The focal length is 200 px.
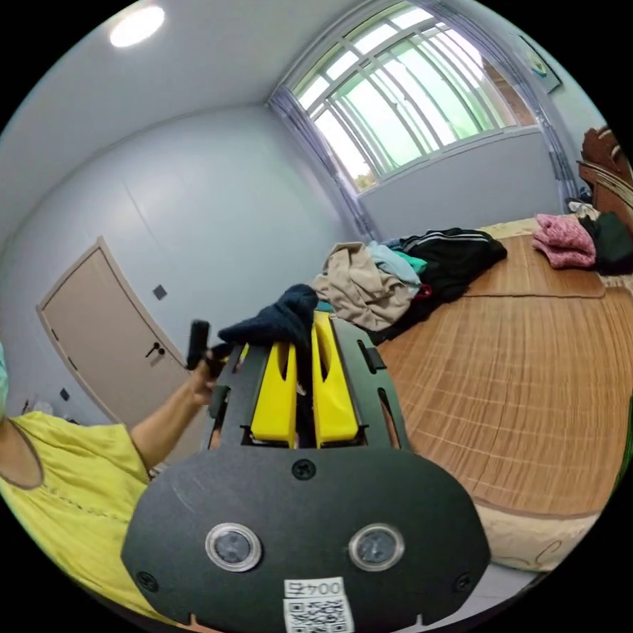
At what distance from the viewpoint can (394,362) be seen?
727 millimetres

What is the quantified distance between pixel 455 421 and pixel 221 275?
2080mm

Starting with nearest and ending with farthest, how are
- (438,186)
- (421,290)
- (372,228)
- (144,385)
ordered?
1. (421,290)
2. (144,385)
3. (438,186)
4. (372,228)

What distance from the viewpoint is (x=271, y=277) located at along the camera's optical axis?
7.098 ft

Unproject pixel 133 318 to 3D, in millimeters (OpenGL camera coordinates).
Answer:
(-1661, -18, -1323)

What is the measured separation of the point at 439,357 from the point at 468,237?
2.146 feet

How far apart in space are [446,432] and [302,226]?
8.231 ft

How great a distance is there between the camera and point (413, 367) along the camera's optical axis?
657mm

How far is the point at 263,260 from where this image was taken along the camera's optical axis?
6.916 feet

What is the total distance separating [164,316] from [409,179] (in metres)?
3.040

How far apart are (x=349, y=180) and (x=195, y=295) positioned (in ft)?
8.254

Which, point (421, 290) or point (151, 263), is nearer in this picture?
point (421, 290)

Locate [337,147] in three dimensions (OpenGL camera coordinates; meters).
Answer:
(0.322, 2.380, -2.196)

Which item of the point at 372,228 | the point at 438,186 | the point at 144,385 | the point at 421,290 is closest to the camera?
the point at 421,290

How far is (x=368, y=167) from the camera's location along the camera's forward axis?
7.099ft

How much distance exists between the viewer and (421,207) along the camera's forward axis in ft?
6.545

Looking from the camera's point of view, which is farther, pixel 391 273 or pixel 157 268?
pixel 157 268

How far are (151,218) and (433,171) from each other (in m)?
3.005

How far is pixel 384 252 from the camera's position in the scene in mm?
950

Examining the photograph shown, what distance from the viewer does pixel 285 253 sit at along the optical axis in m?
2.253

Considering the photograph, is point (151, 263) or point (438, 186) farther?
point (438, 186)

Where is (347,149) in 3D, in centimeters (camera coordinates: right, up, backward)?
(45.9, 228.2, -213.9)

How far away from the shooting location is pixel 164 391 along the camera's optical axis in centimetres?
147.4
